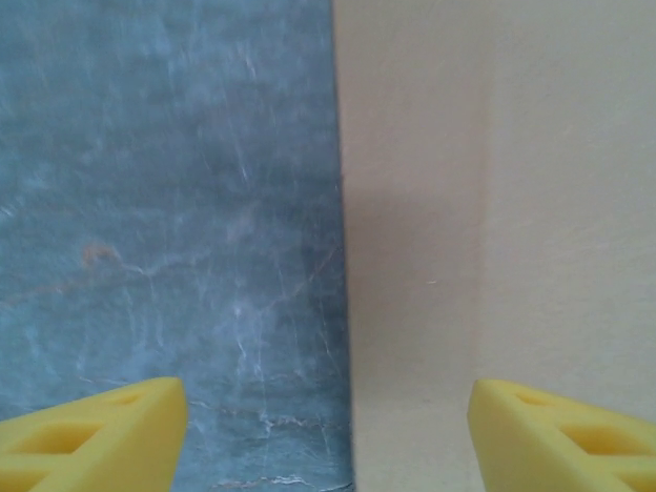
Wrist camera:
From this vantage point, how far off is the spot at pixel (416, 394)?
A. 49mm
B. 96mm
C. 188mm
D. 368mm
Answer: C
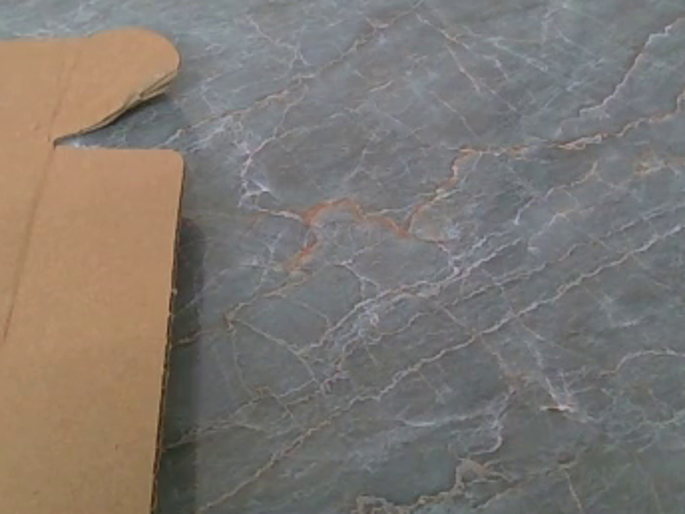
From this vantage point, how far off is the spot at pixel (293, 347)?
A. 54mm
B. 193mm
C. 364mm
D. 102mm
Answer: B
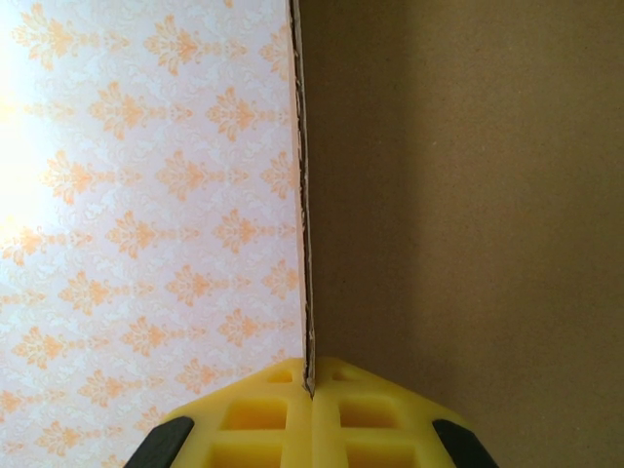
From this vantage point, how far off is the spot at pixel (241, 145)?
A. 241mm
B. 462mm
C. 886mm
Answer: B
